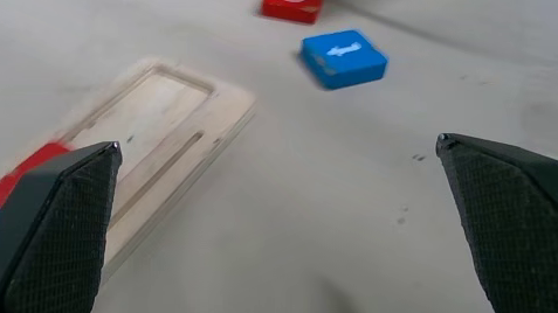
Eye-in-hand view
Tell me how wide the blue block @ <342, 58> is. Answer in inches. 1.3 inches
